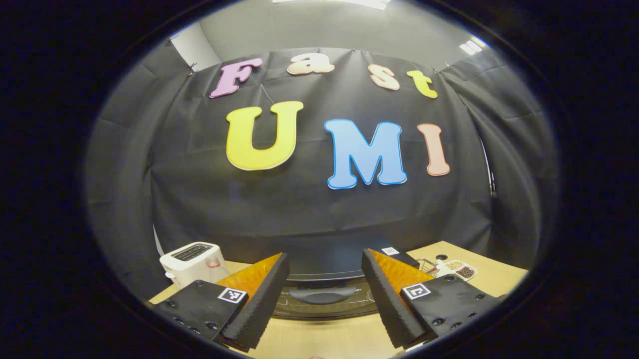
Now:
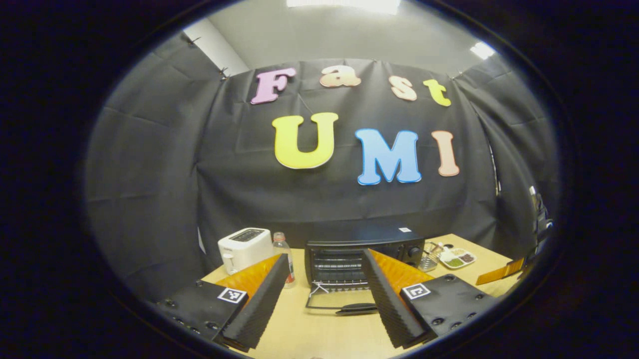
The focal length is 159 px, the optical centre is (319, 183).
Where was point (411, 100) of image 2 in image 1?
[393, 90]
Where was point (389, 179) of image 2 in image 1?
[368, 181]
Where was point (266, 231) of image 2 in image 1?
[215, 247]
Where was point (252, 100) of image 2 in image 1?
[211, 94]
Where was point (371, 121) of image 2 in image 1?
[344, 112]
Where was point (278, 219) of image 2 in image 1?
[232, 232]
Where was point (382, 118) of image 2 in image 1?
[359, 108]
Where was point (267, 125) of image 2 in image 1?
[222, 120]
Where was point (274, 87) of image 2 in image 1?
[236, 78]
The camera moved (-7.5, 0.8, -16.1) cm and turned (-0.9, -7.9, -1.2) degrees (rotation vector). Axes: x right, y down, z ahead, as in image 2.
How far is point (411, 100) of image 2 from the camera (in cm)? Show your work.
Match in image 1: (393, 90)
Lens distortion: too large to triangulate
Depth by eye: about 77.2 cm
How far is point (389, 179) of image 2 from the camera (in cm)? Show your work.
Match in image 1: (368, 181)
Lens distortion: small
Corrected for the turn = (368, 181) rotated by (0.9, 7.9, 1.2) degrees = (393, 180)
Shift in x = 393 - 389 = 4 px, too small to triangulate
Depth by eye: about 76.4 cm
